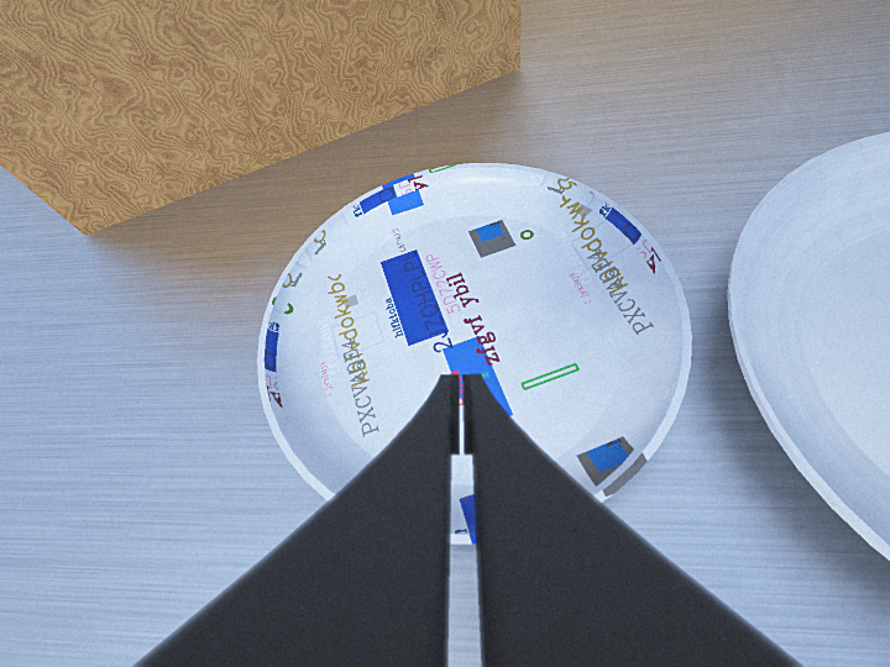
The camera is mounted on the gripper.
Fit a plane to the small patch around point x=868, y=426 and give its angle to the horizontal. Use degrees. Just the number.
0
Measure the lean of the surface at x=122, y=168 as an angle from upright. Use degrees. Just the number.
0
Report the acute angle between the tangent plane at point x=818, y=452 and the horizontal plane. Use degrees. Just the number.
24
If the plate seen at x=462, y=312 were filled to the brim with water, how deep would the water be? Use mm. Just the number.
17
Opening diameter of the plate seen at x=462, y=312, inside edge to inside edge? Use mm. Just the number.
195
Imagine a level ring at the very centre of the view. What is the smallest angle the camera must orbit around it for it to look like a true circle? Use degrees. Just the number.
30
